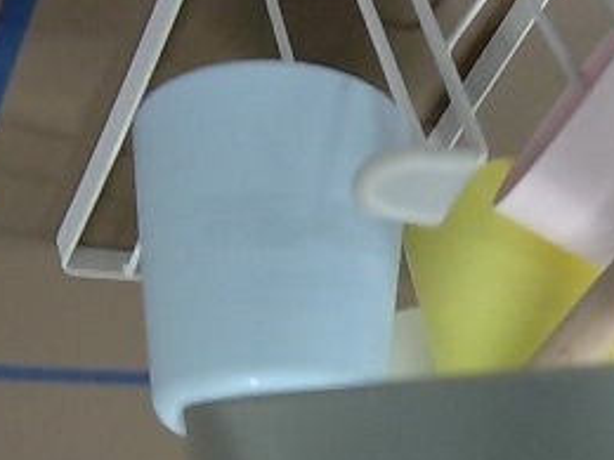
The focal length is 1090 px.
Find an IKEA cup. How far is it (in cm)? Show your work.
Location: (270, 277)
Opposite edges: (143, 250), (397, 233)
Size in the image = sqrt((397 - 143)**2 + (250 - 233)**2) = 255 px
True size ~ 6.4 cm
Depth = focal length * true size / size in the image = 1090 * 6.4 / 255 = 27.4 cm
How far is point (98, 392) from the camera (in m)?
0.494
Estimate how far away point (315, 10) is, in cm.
37.6
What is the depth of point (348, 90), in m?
0.274
